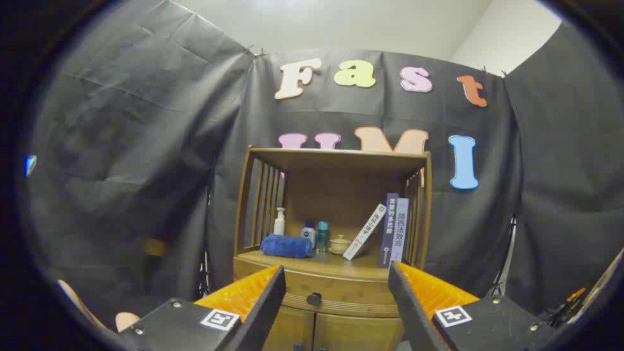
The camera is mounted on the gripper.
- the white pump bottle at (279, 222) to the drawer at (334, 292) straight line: 43 centimeters
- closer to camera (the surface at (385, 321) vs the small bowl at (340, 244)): the surface at (385, 321)
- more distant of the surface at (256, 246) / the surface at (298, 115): the surface at (298, 115)
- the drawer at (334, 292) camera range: 46 centimeters
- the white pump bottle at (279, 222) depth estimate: 82 centimeters
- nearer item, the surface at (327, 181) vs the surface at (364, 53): the surface at (327, 181)
